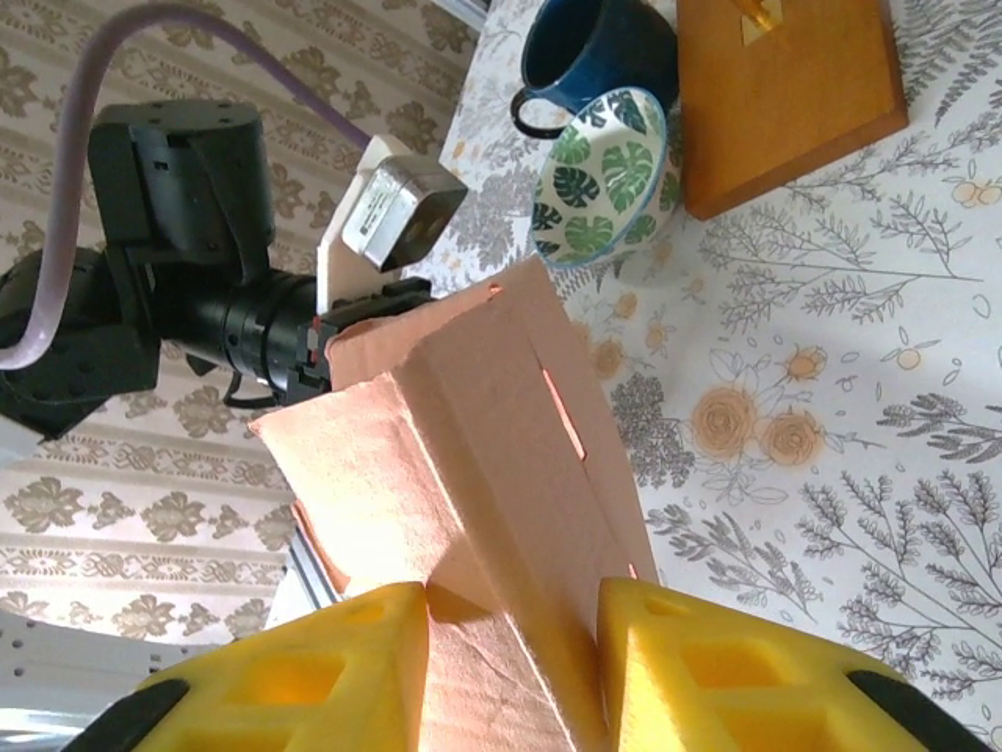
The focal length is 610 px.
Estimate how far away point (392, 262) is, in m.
0.254
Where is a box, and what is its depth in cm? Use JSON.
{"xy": [501, 455], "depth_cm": 8.7}
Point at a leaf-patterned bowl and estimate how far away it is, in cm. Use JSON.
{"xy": [603, 173], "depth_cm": 44.6}
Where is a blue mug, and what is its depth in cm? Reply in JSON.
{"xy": [587, 47], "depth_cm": 38.1}
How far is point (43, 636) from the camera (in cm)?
41.2
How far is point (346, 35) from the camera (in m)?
0.728
